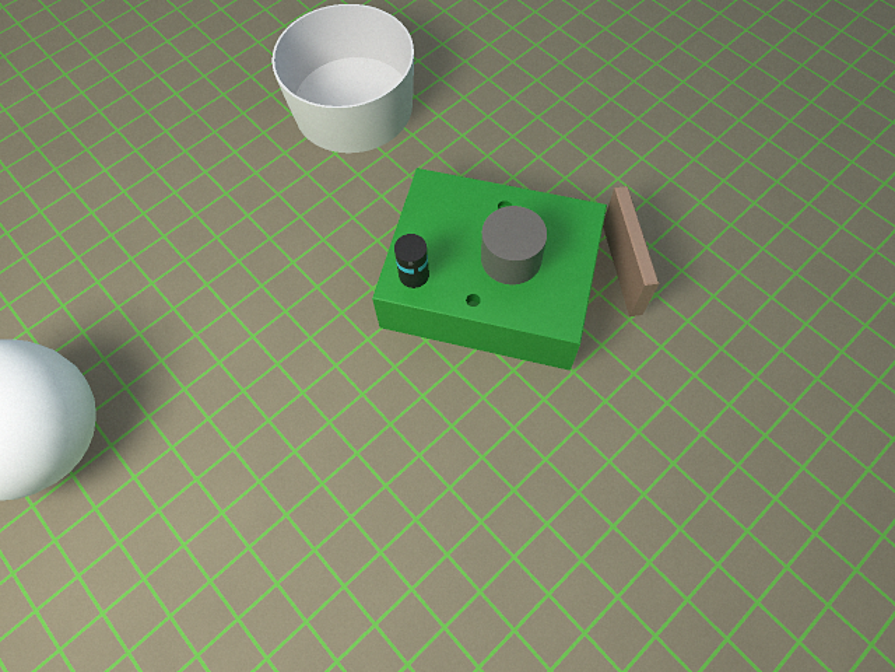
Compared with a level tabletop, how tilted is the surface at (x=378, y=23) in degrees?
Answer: 86 deg.
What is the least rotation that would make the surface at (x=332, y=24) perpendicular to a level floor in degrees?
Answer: 4 deg.
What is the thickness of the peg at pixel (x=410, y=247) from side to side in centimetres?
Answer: 1.4 cm.
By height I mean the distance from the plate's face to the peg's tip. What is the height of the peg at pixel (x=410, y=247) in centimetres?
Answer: 2.3 cm.
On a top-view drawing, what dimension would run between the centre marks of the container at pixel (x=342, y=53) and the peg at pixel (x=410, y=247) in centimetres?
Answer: 13.7 cm.
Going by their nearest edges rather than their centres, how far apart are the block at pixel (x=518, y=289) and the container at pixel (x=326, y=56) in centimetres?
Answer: 4.3 cm.
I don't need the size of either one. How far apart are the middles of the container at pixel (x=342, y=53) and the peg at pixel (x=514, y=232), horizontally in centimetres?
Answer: 15.0 cm.
